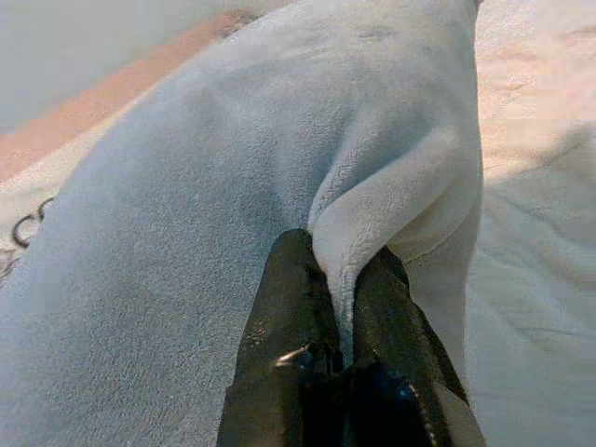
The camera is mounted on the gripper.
Input: How much farther into the scene does point x=201, y=217 lie than point x=295, y=266? No need to be exact.
Output: by 3 cm
Input: Give me the depth of point x=250, y=210. No need to be exact.
Output: Its depth is about 10 cm.
Input: the depth at point x=252, y=284? No need to be exact.
Output: Somewhere near 9 cm.
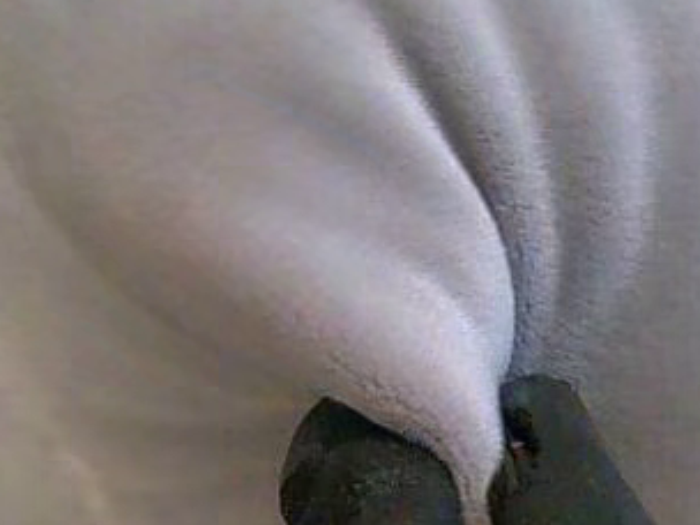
Input: Give me the depth of point x=551, y=180. No need to be exact.
Output: Its depth is about 10 cm.
Input: the depth at point x=613, y=284? No need to be exact.
Output: Somewhere near 10 cm.
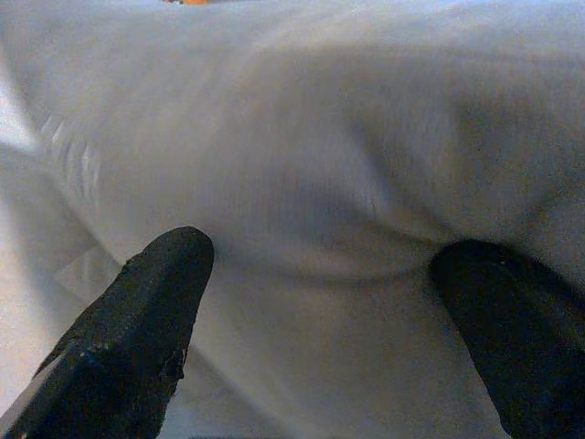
Input: Give me the depth of point x=440, y=249. No need to be exact.
Output: Its depth is about 9 cm.
Input: the depth at point x=266, y=223? No need to be exact.
Output: Somewhere near 10 cm.
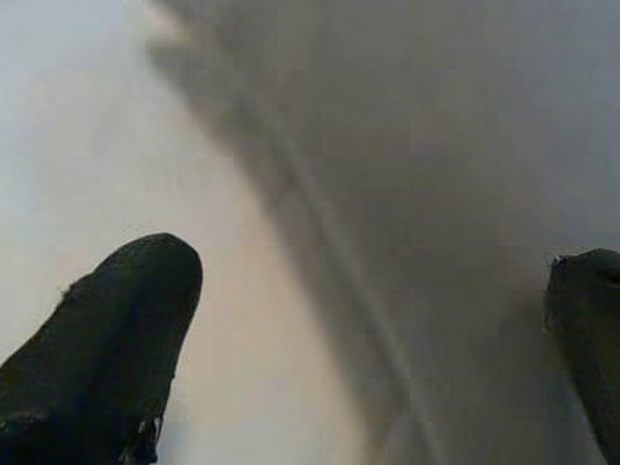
Input: Give me the depth of point x=323, y=443. No need to be exact.
Output: Its depth is about 19 cm.
Input: the depth at point x=144, y=324? No need to be exact.
Output: Somewhere near 8 cm.
